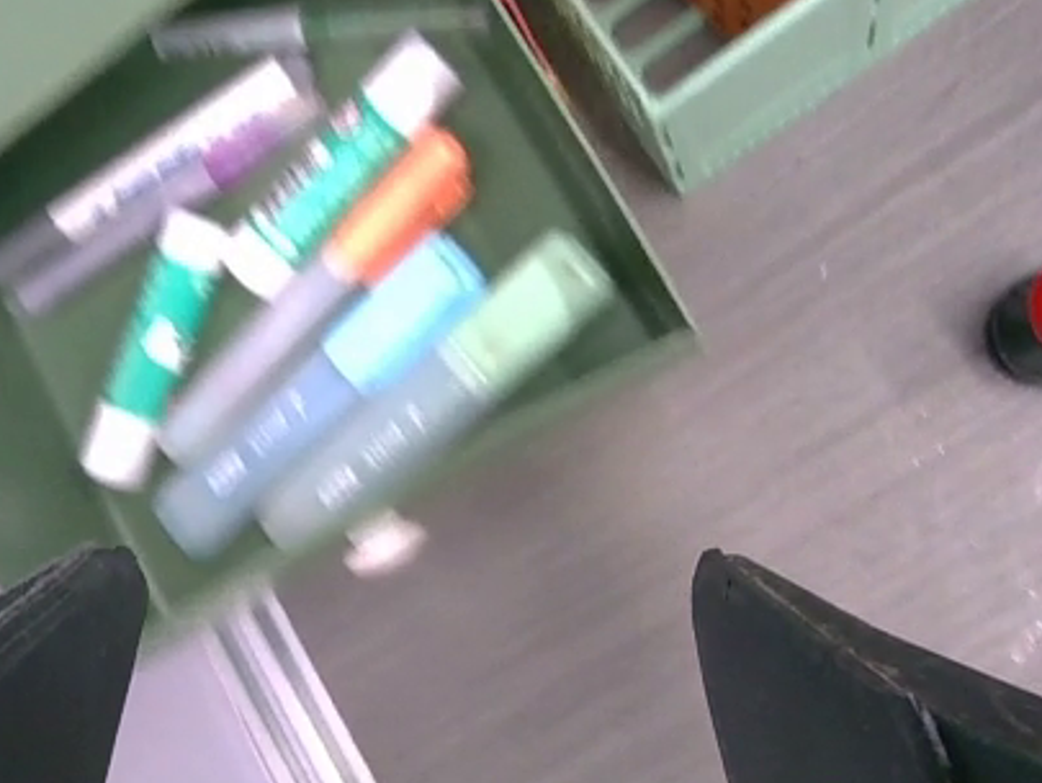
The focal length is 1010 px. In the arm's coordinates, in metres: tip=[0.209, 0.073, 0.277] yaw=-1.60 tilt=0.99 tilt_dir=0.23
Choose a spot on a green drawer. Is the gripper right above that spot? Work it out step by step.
Green drawer: at (3, 387)
Going straight down, the gripper lands at: (667, 536)
Gap right in the picture: about -0.172 m
Gap up in the picture: about 0.048 m
Picture right, in the arm's axes = (cos(yaw), sin(yaw)) = (cos(-1.60), sin(-1.60)) = (-0.029, -1.000)
Picture up, in the arm's axes = (-sin(yaw), cos(yaw)) = (1.000, -0.029)
Move = gap right * picture right + gap up * picture up = -0.172 * (-0.029, -1.000) + 0.048 * (1.000, -0.029) = (0.053, 0.171) m
Target = tip + move = (0.209, 0.073) + (0.053, 0.171) = (0.262, 0.244) m
Distance to move = sqrt(0.053^2 + 0.171^2) = 0.179 m
Lined up (within 0.02 m)? 0.179 >= 0.02, so no
